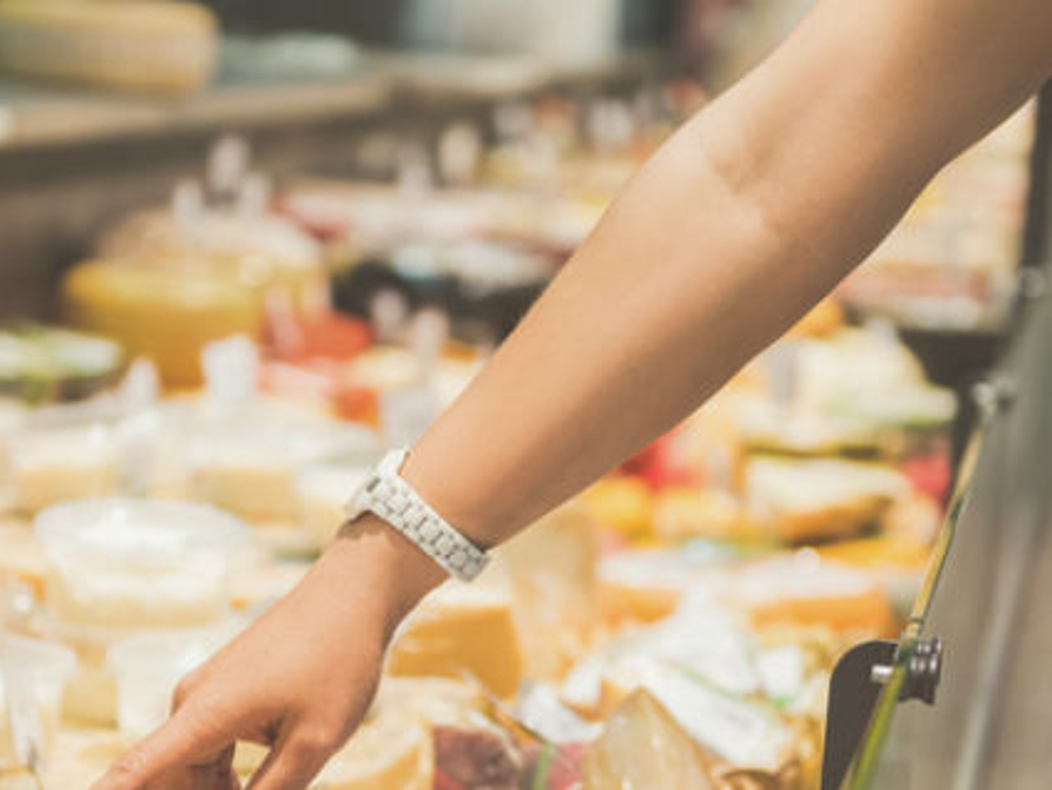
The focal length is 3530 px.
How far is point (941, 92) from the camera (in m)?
1.348
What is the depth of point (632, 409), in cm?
139.4
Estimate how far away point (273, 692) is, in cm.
136.6
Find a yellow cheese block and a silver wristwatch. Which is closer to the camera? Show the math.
Yellow cheese block: at (461, 640), depth: about 195.6 cm
Silver wristwatch: at (417, 518), depth: about 138.7 cm
Depths: 138.7 < 195.6
Answer: silver wristwatch
